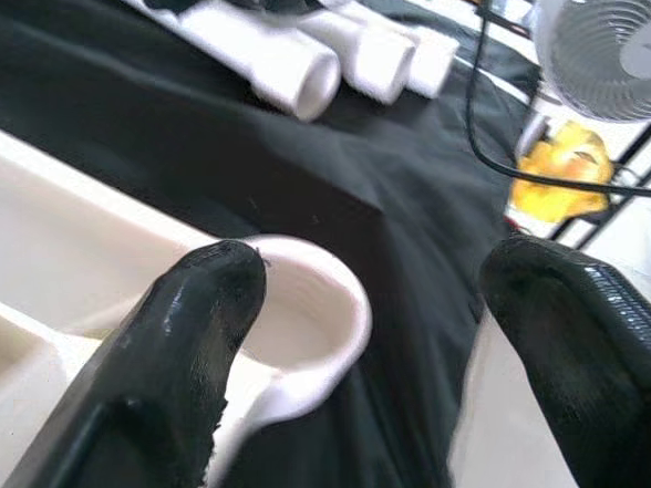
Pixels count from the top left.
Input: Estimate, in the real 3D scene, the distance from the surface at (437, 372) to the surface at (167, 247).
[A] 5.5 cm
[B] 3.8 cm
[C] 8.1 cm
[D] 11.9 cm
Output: [D] 11.9 cm
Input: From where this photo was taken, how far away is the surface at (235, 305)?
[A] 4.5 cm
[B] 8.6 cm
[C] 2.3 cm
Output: [B] 8.6 cm
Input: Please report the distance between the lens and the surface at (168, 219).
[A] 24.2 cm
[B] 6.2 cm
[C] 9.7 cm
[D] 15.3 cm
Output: [D] 15.3 cm
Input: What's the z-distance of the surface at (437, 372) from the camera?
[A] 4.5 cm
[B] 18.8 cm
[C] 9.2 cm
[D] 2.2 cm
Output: [B] 18.8 cm
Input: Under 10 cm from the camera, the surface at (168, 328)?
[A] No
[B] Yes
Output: [B] Yes
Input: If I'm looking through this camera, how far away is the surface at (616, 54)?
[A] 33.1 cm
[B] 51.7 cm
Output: [B] 51.7 cm
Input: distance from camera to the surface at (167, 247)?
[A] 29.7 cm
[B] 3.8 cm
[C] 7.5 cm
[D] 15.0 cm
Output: [D] 15.0 cm
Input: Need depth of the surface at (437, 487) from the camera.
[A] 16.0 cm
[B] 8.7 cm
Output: [A] 16.0 cm
